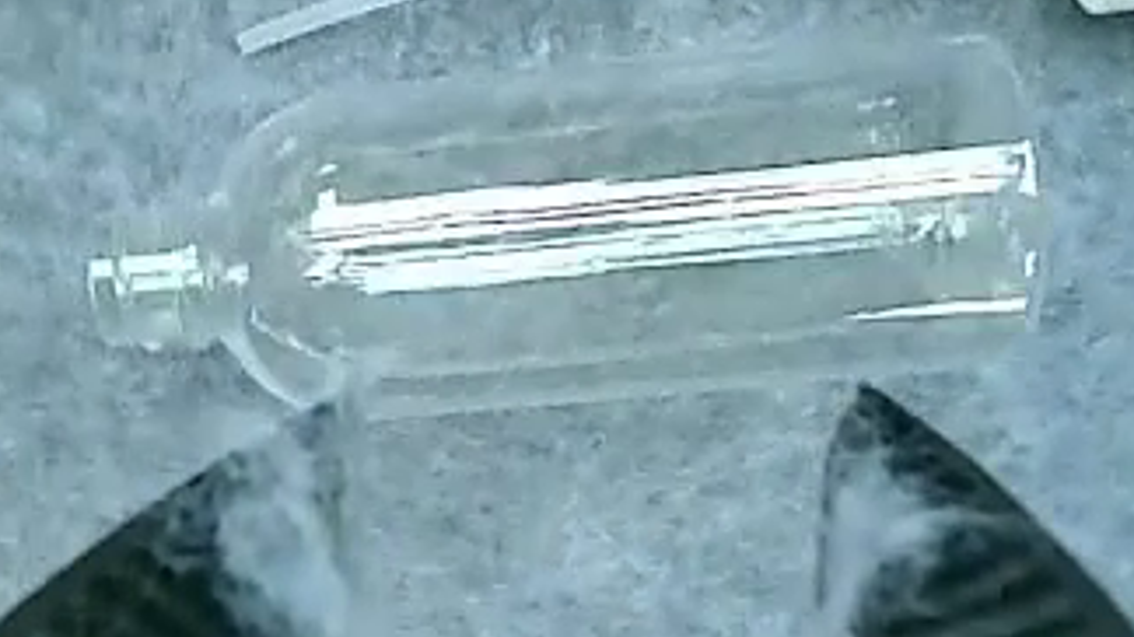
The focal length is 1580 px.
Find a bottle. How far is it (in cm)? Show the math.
Position in the image: (708, 222)
Edges: (88, 277), (1040, 193)
Apparent size = √((1040 − 88)² + (277 − 193)²) = 956 px
Actual size ≈ 13.0 cm
Distance from the camera = focal length × actual size ÷ apparent size = 1580 × 13.0 ÷ 956 = 21.5 cm
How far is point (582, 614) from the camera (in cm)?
23.9
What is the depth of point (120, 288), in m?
0.222
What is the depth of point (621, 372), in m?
0.223
